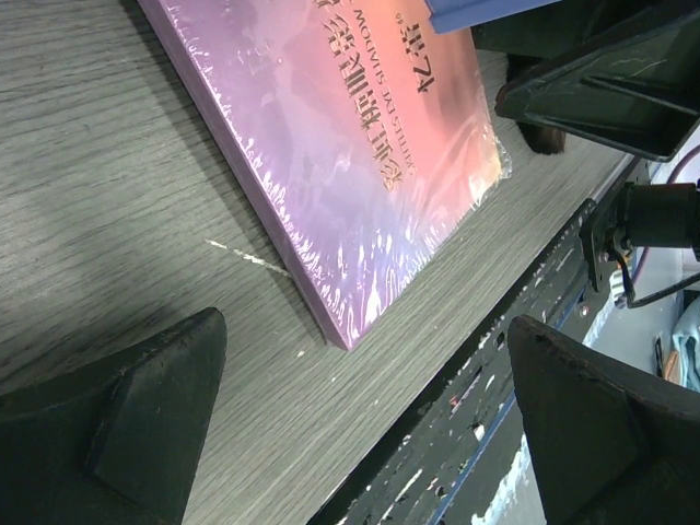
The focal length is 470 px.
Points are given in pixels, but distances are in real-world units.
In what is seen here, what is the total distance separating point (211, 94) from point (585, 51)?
142 mm

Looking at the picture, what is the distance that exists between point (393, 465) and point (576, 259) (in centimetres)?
26.2

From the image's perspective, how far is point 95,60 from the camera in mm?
132

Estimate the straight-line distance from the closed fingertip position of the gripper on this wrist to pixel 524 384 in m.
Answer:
0.05

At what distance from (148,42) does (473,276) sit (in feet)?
0.68

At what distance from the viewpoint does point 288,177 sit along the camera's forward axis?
0.530 feet

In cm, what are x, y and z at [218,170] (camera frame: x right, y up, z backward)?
(-4.4, 3.1, -16.0)

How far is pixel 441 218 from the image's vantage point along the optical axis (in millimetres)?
228

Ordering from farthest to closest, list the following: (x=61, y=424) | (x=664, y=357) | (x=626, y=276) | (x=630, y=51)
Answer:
(x=664, y=357), (x=626, y=276), (x=630, y=51), (x=61, y=424)

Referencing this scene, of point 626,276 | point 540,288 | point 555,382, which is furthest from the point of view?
point 626,276

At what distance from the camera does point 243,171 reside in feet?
0.51

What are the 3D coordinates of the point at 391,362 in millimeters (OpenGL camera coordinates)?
(20, -49, -230)

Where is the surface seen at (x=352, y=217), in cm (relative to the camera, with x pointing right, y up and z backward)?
(0.1, 1.8, -18.5)

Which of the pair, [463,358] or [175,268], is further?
[463,358]

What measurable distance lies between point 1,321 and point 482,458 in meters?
0.27

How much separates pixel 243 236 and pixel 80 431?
0.322ft

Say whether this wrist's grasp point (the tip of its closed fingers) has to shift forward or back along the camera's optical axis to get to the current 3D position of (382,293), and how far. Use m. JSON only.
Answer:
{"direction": "forward", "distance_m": 0.052}

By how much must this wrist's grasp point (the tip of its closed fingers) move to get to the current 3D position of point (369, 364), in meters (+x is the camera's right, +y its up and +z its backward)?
(0.005, -0.029, -0.070)

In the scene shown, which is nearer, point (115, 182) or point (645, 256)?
point (115, 182)

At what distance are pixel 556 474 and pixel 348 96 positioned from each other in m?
0.14

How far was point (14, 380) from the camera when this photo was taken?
0.12m

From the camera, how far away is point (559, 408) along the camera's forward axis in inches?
4.16

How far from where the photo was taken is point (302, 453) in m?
0.19

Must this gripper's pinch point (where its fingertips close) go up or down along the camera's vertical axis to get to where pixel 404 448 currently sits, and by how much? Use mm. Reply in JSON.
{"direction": "down", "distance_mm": 78}

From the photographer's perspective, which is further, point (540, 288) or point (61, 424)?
point (540, 288)

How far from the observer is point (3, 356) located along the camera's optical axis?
121 millimetres

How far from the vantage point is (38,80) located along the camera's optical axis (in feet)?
0.40
